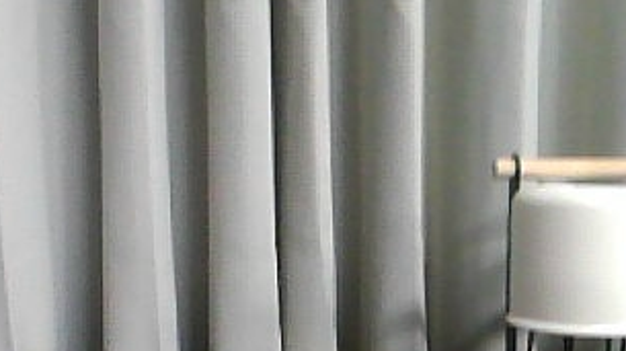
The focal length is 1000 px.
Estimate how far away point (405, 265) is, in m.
0.800
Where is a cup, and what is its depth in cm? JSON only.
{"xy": [585, 241], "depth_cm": 60.2}
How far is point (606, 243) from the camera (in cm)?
60.1
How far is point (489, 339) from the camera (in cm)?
81.3
